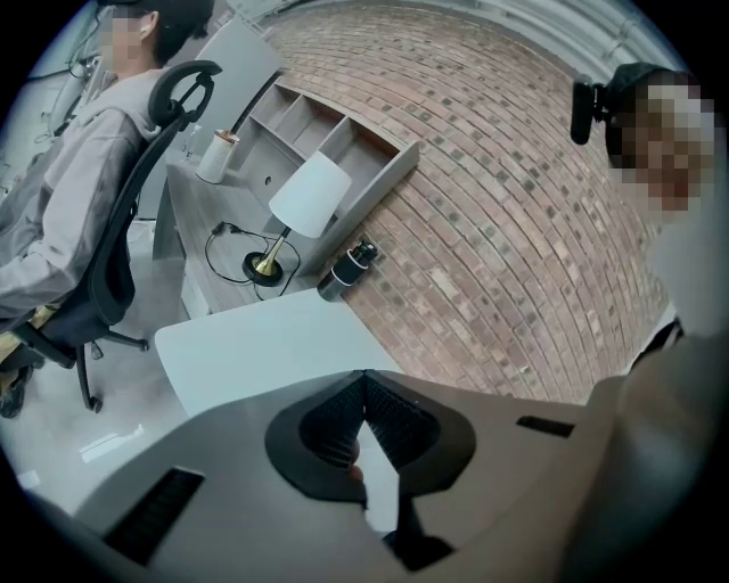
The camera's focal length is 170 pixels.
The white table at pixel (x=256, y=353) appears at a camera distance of 31.9 centimetres.
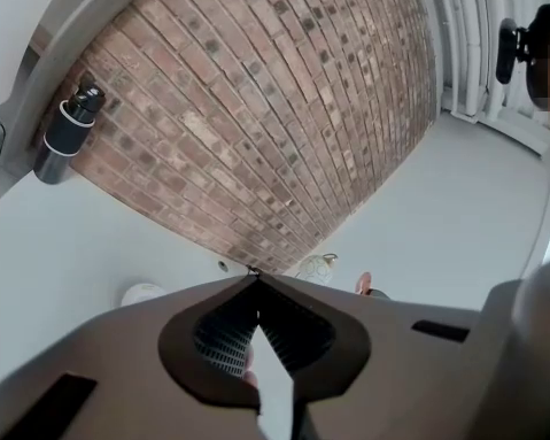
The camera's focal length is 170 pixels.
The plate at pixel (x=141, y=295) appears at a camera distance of 32.4 centimetres.
